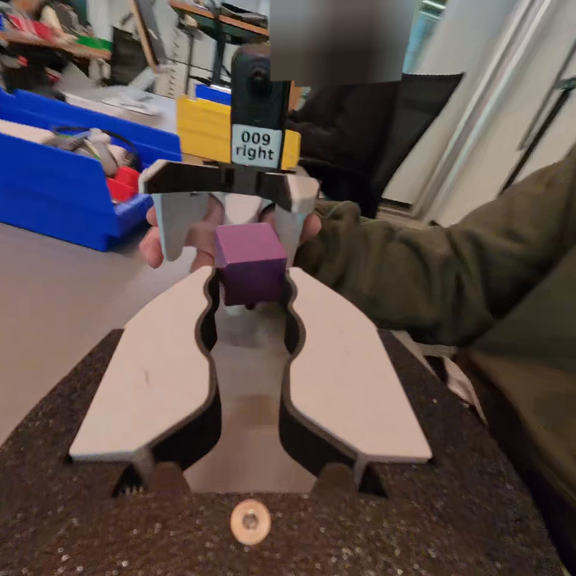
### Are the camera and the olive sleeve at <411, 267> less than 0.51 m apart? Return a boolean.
True

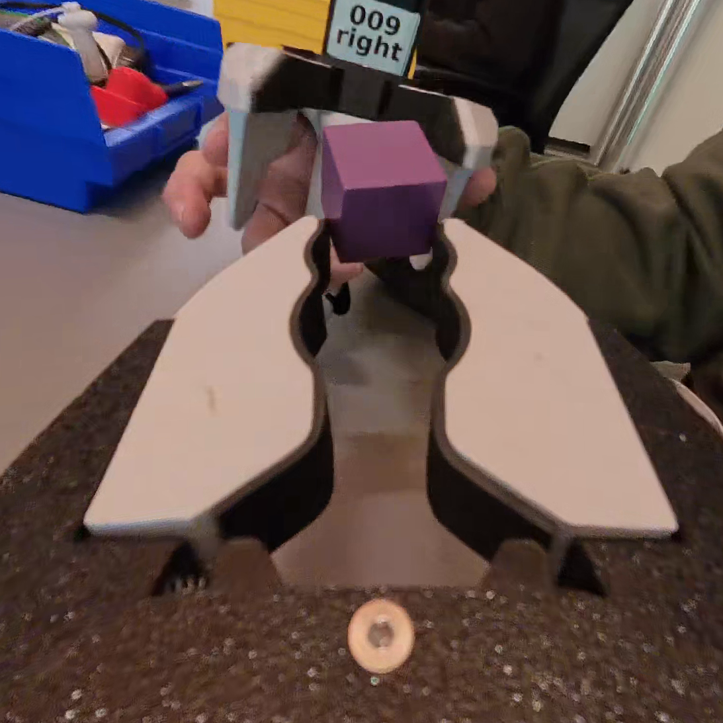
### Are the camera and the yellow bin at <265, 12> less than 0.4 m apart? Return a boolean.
False

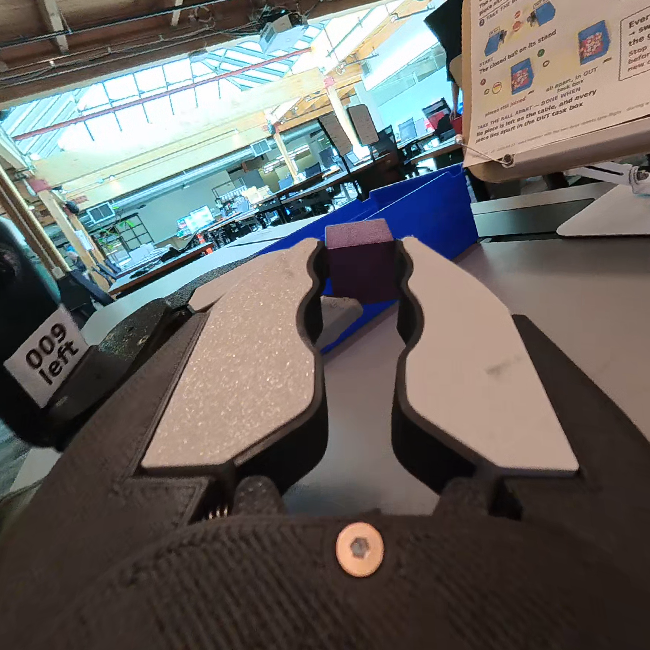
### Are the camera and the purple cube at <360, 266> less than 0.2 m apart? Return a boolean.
True

